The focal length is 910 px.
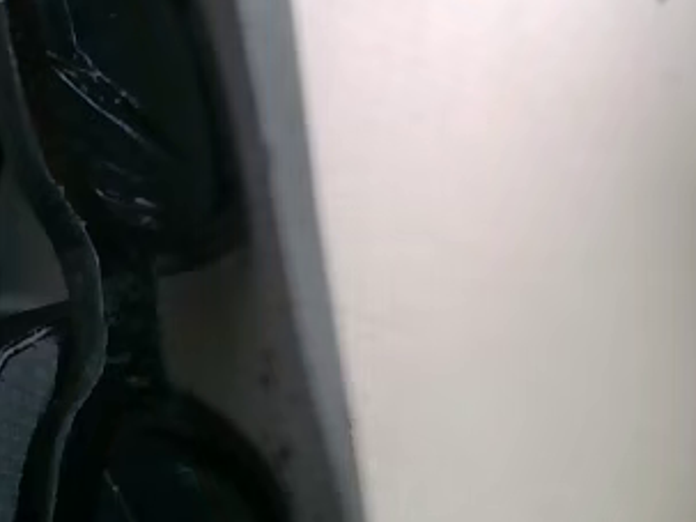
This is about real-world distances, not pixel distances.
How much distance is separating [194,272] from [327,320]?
0.020m

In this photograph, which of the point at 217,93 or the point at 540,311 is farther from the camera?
the point at 540,311

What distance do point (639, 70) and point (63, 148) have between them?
0.154 metres

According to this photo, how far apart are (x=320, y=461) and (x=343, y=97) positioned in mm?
67

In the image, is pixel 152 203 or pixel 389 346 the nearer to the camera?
pixel 152 203

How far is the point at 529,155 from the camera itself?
0.585 feet

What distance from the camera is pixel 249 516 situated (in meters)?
0.098

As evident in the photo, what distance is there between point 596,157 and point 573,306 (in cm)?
3.6

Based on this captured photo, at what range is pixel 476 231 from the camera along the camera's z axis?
163 mm

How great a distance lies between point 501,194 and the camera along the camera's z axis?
17.1 centimetres

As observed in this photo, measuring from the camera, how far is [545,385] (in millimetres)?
162

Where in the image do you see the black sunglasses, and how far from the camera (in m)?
[76,235], 0.095 m

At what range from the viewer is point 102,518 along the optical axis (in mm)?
91

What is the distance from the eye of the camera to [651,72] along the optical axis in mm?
212

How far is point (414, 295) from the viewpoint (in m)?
0.149

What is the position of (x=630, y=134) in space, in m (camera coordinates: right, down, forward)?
(0.063, -0.028, 0.200)

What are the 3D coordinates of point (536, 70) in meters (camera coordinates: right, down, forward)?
(0.039, -0.040, 0.188)
